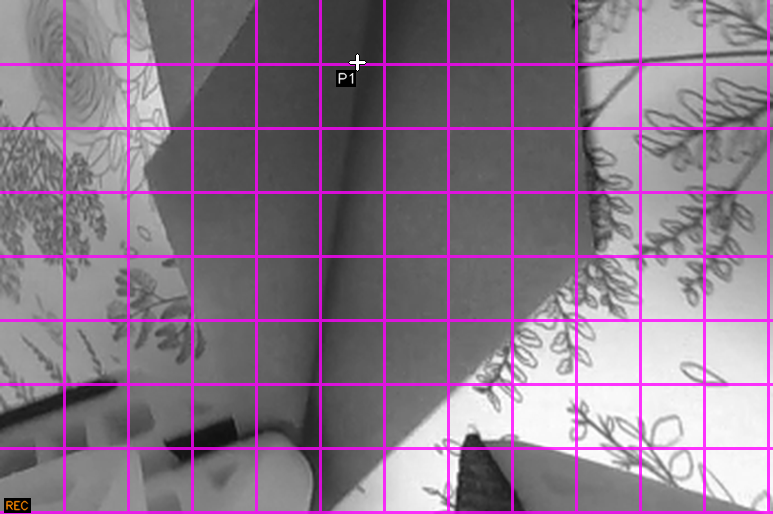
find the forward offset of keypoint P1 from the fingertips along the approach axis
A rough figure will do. 6cm
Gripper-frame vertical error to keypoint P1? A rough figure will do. 3cm up
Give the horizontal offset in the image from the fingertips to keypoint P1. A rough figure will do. 1cm to the right
